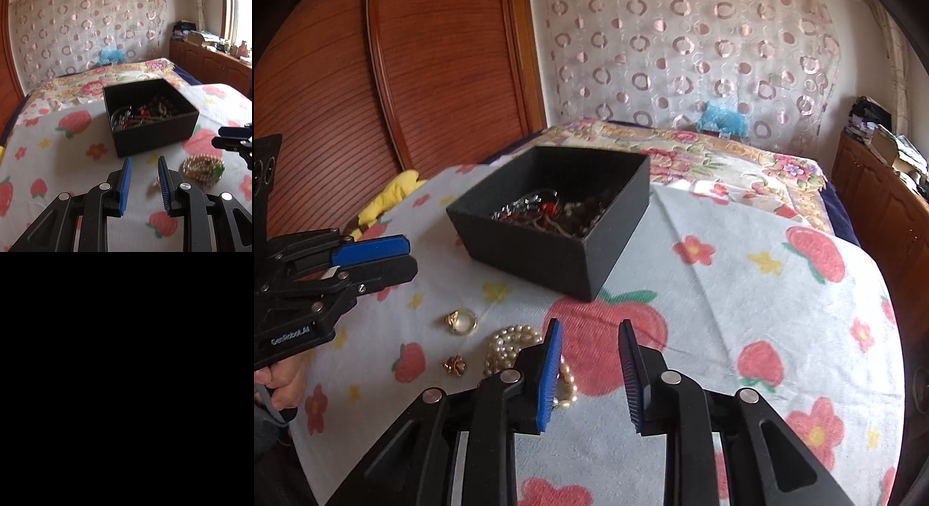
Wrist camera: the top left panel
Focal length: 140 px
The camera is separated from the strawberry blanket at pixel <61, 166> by 19.5 cm.
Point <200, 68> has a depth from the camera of 144.6 cm.
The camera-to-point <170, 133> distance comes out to 18.8 cm.
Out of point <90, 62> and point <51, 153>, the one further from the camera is point <90, 62>.
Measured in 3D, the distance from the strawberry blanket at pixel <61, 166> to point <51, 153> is 3.8 cm.
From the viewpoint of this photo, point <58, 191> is 16.3 cm away.
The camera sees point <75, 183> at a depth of 17.2 cm.
